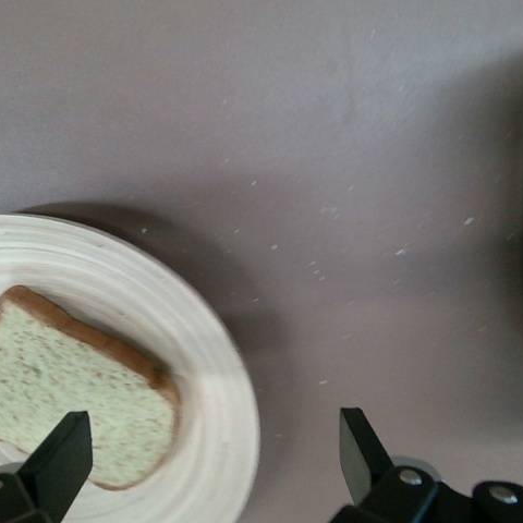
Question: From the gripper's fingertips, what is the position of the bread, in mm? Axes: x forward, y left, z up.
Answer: [117, 107, -34]

